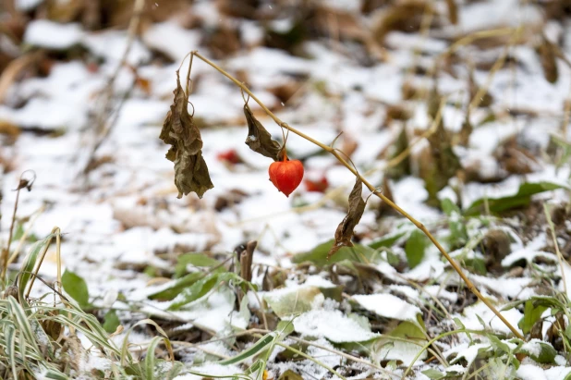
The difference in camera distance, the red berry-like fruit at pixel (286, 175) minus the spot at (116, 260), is -17.8 inches.
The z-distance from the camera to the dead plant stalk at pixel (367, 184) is 37.0 inches.
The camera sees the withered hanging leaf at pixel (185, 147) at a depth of 36.8 inches.
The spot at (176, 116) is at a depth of 36.5 inches.
